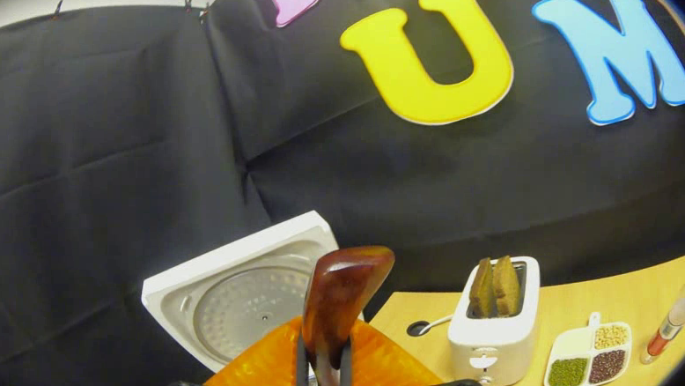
**depth check: the point at column 118, row 31 vs the toaster at column 495, row 324, which is farther**
Probably the point at column 118, row 31.

**Estimate depth: the point at column 171, row 64.**
78.9cm, roughly.

**How far away does the point at column 438, row 270 sit from the point where this was shot?**
It's roughly 70.1cm from the lens.

**Which has the larger distance to the camera, the point at column 141, row 49 or the point at column 136, row 366?**
The point at column 141, row 49 is deeper.

**Can you tell how far the point at column 228, row 77 is from the camera?**
Roughly 91.6cm.

**distance from the point at column 141, row 49 to the toaster at column 495, row 324?**
Just about 128.8cm.

**i need the depth for the point at column 211, row 103**
I'd estimate 89.6cm.

